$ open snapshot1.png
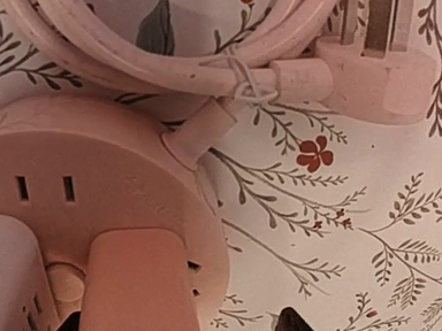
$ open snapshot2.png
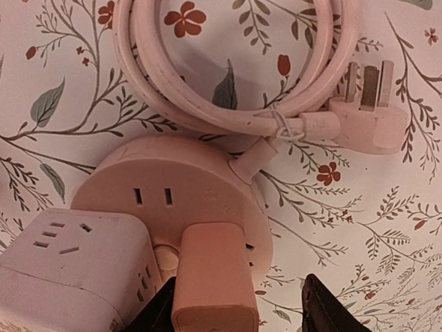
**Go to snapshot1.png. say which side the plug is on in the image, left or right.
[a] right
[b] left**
a

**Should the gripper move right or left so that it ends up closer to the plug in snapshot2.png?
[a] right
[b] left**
a

